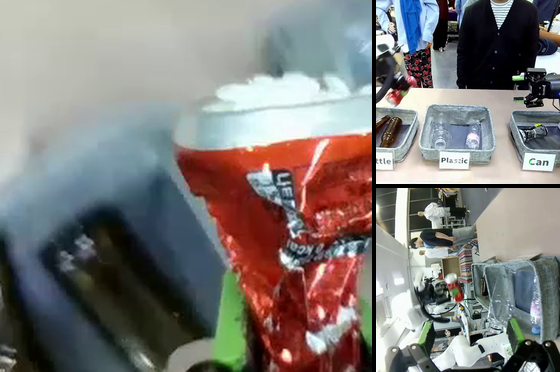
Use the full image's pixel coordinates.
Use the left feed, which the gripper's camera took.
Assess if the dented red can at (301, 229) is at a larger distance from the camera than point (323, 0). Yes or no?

no

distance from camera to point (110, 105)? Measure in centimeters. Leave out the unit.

35.0

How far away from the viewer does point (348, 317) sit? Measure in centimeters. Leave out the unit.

11.5

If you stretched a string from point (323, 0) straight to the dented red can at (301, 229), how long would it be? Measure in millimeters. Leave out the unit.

283

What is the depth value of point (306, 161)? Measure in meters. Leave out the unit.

0.100

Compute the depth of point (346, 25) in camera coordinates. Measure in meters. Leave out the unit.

0.348

